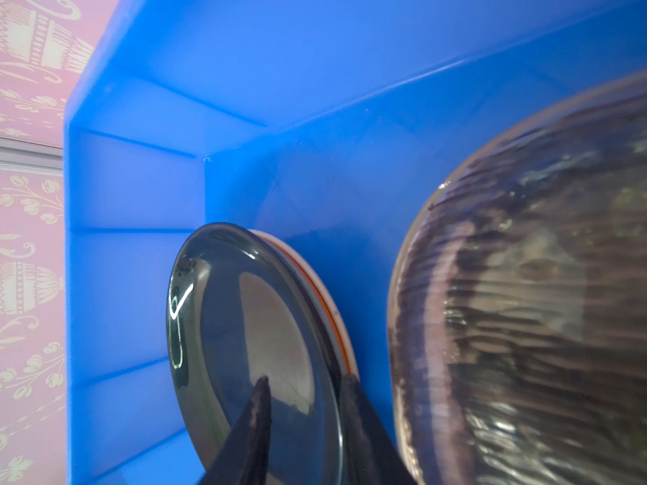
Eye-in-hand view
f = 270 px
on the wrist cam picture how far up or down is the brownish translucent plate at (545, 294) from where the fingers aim up 3.7 centimeters
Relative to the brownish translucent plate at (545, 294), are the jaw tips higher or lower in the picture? lower
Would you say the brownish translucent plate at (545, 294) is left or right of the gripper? right
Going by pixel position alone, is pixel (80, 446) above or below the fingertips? below
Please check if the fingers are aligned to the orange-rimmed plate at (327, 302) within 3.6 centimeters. yep
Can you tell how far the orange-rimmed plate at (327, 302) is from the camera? 11.7 centimeters
